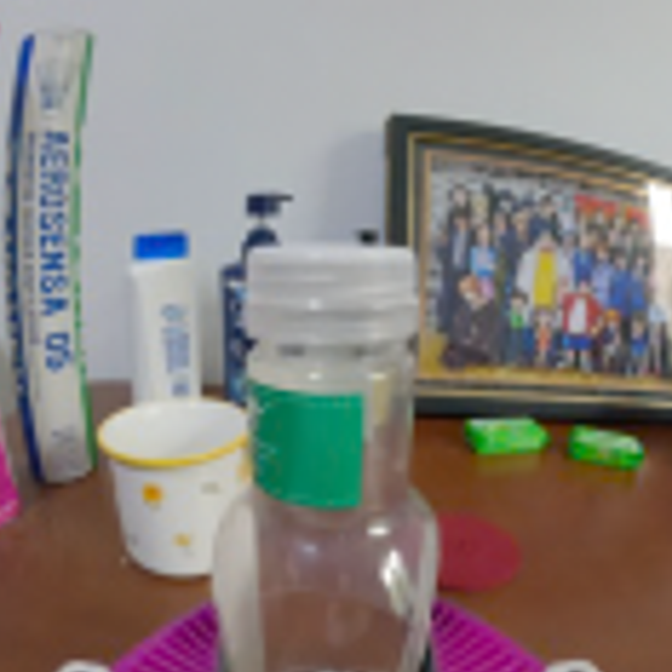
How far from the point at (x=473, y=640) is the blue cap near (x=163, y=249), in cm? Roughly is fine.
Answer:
About 39 cm.
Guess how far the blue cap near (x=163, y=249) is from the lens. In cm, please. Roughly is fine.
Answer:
About 41 cm.
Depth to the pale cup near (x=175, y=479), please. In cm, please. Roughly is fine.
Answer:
About 25 cm.
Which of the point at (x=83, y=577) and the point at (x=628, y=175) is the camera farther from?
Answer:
The point at (x=628, y=175).
